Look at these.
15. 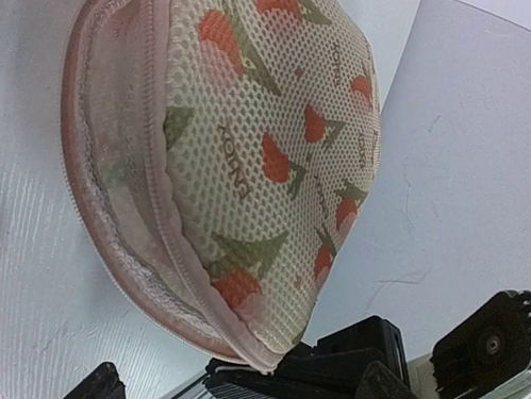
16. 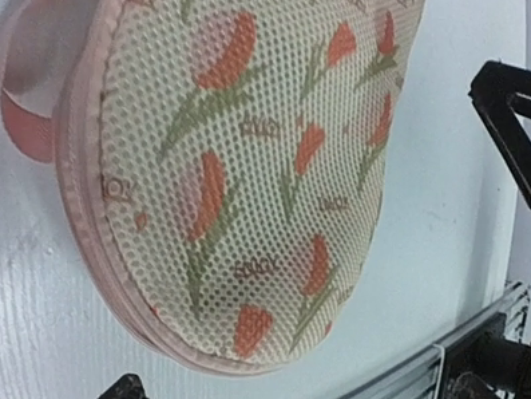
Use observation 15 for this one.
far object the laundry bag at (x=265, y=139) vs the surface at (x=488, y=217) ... the surface at (x=488, y=217)
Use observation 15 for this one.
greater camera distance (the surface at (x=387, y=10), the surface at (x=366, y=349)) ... the surface at (x=387, y=10)
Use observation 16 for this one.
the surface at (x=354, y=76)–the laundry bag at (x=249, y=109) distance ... 0.064 m
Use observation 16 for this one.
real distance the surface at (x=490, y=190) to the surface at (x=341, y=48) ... 0.398 m
